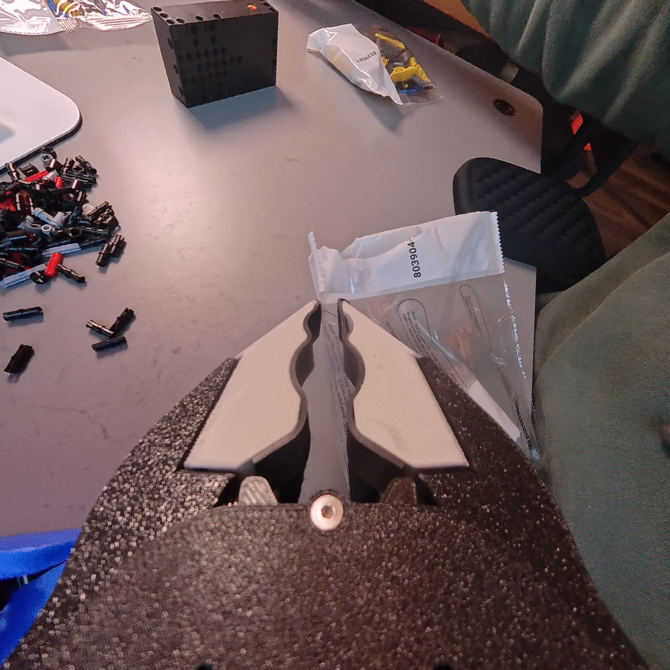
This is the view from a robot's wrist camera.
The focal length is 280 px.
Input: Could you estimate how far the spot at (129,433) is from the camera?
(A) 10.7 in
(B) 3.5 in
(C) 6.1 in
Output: C
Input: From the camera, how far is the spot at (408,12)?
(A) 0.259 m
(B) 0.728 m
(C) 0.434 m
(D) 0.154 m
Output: C
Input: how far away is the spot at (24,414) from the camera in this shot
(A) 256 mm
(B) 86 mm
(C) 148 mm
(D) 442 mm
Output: C
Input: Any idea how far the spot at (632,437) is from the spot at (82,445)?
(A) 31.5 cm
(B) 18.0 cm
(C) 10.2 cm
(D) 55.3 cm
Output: A
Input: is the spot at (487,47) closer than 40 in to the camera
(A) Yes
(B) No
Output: A
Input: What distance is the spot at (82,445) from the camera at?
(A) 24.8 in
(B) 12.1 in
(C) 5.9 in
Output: C
